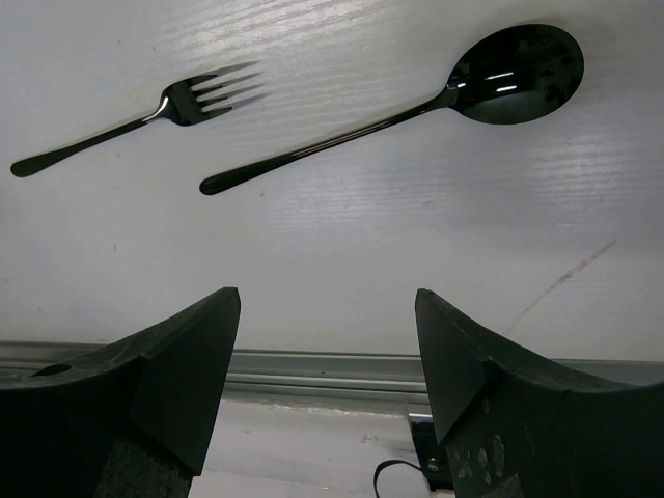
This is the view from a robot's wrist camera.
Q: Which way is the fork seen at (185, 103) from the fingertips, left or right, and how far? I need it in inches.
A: 3.2 in left
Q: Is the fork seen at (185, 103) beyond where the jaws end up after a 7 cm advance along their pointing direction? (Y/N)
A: Y
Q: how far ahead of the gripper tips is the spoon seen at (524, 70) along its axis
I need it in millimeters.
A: Approximately 73 mm
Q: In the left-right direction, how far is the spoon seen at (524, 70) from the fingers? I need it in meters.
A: 0.077 m right
